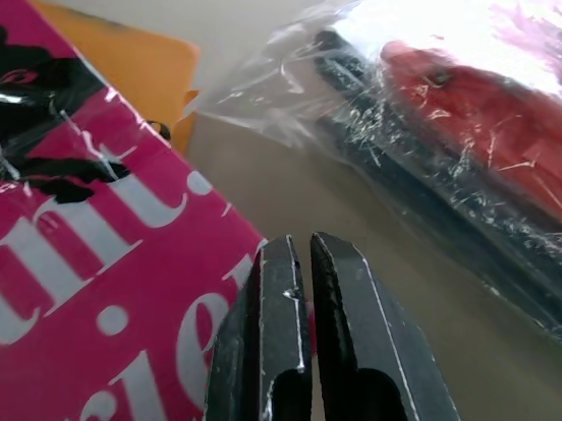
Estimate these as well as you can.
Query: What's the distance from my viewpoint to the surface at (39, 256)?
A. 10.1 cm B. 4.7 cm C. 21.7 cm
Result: A.
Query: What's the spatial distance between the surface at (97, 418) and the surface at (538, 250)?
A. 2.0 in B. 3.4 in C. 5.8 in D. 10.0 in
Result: C.
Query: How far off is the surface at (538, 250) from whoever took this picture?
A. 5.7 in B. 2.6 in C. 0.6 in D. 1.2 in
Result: A.
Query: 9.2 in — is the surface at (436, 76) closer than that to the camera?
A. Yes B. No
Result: A.
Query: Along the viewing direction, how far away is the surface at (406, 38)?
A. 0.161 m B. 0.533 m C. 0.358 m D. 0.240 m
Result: A.
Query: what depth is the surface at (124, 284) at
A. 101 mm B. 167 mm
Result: A.
